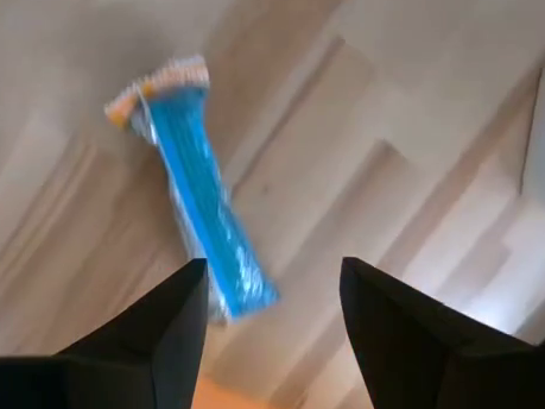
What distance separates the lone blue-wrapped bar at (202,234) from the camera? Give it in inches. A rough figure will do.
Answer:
6 inches, roughly.
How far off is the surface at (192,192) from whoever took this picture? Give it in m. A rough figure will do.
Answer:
I'd say 0.15 metres.
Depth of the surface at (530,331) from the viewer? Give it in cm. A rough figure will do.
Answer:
26 centimetres, roughly.
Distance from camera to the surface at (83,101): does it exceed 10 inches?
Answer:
No
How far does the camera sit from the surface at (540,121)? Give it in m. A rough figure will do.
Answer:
That's 0.20 metres.
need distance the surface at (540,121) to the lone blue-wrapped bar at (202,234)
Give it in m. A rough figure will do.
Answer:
About 0.17 metres.
